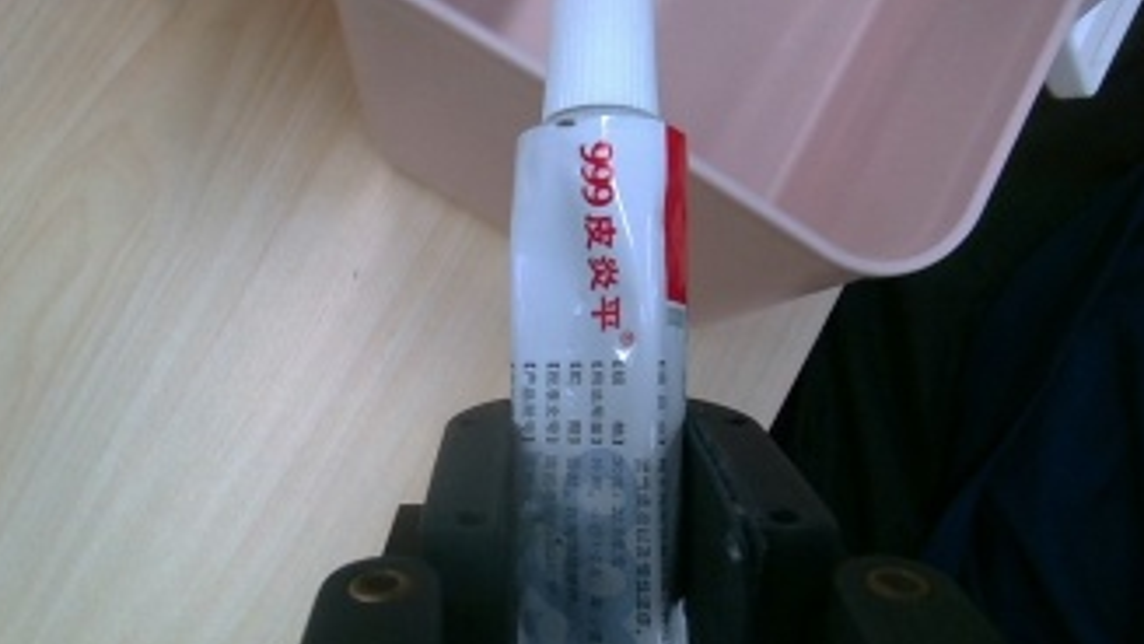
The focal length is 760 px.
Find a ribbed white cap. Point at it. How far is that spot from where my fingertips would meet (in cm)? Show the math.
Where the fingertips would meet: pixel (590, 467), depth ~ 11.4 cm
Ribbed white cap: pixel (603, 57), depth ~ 9.6 cm
Ahead = object depth - fingertip depth = 9.6 - 11.4 = -1.8 cm
Right of the fingertips ~ 0.0 cm
Down from the fingertips ~ -5.3 cm
Total distance = sqrt(ahead**2 + right**2 + down**2) = sqrt((-1.8)**2 + 0.0**2 + (-5.3)**2) = 5.6 cm
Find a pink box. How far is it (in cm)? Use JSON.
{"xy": [848, 99], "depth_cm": 28.4}
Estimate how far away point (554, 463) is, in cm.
9.7
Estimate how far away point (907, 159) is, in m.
0.207
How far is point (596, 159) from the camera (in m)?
0.094
